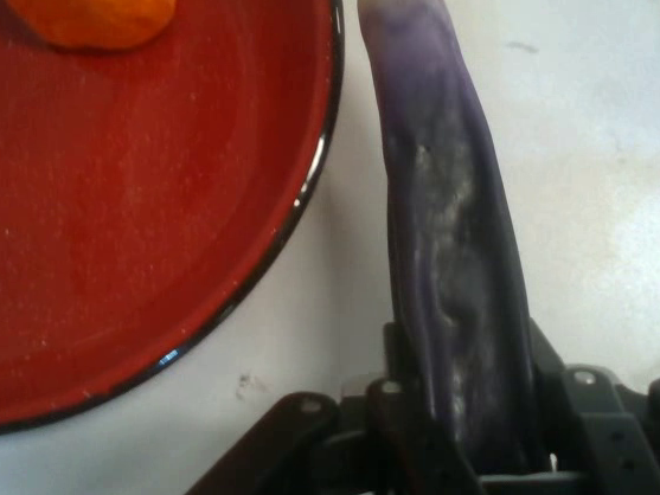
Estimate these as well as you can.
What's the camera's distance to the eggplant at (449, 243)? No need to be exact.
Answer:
0.16 metres.
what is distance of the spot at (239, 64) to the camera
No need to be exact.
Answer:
0.26 metres.
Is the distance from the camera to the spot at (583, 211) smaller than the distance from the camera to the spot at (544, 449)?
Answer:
No.
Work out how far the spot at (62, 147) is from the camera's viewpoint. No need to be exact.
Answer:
0.26 metres.
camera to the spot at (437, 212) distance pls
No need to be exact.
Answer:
0.16 metres.
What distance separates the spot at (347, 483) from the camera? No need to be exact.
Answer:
0.13 metres.
